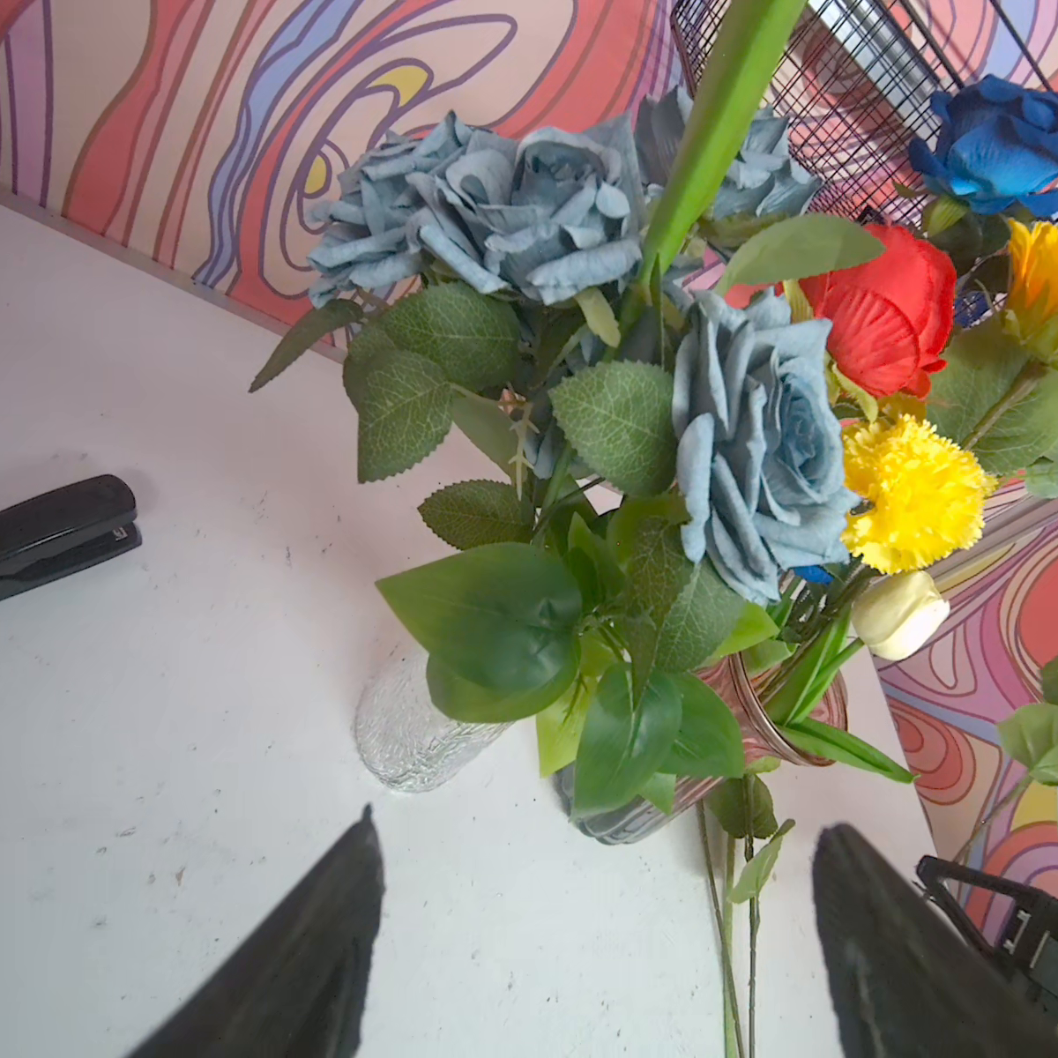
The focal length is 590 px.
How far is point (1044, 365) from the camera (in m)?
0.25
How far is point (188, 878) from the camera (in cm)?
32.0
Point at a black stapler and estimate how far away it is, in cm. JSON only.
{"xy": [71, 526], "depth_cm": 33.4}
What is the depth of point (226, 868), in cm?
33.2
